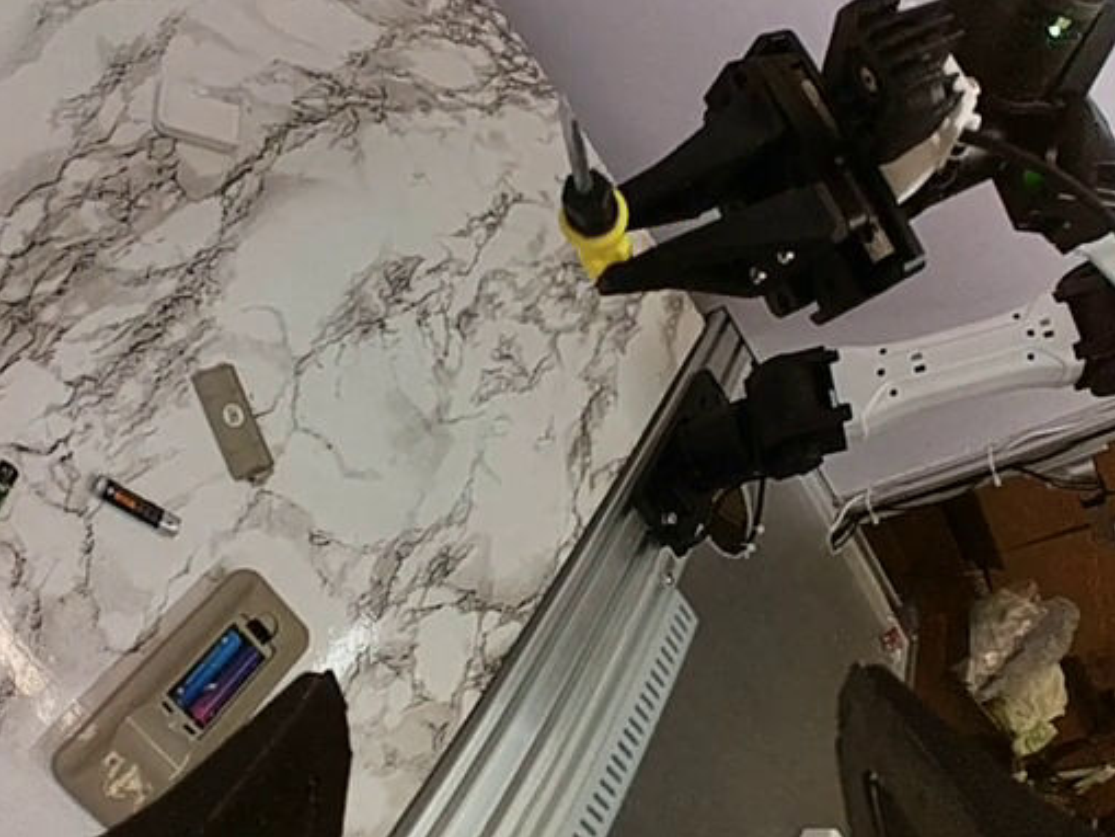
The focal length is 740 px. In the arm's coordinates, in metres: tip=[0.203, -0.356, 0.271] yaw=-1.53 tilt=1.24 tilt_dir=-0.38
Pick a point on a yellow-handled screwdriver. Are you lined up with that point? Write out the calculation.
Yellow-handled screwdriver: at (594, 215)
Where the gripper would land if lowered straight down: (127, 711)
Gap right in the image ≈ 0.023 m
Gap up in the image ≈ 0.121 m
Image right, in the arm's axes = (cos(yaw), sin(yaw)) = (cos(-1.53), sin(-1.53)) = (0.041, -0.999)
Image up, in the arm's axes = (-sin(yaw), cos(yaw)) = (0.999, 0.041)
Move = gap right × image right + gap up × image up = 0.023 × (0.041, -0.999) + 0.121 × (0.999, 0.041) = (0.122, -0.018) m
Target = tip + move = (0.203, -0.356) + (0.122, -0.018) = (0.325, -0.374) m
Distance to move = √(0.122² + (-0.018)²) = 0.123 m
Lined up (within 0.02 m)? 0.123 ≥ 0.02, so no
